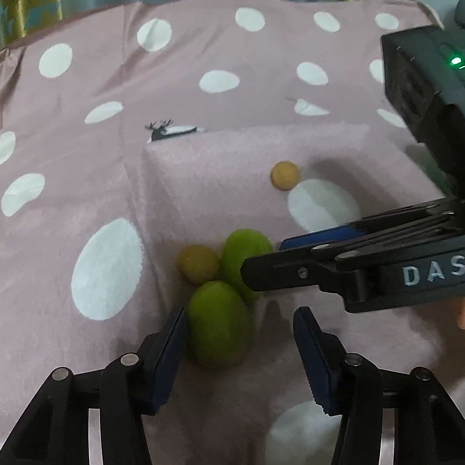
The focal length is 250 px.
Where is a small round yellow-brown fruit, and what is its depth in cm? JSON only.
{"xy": [198, 264], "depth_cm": 15.0}
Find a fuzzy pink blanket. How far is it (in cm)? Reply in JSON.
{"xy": [227, 162], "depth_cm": 21.7}
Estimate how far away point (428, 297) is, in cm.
5.6
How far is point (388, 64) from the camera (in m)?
0.084
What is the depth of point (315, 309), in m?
0.158
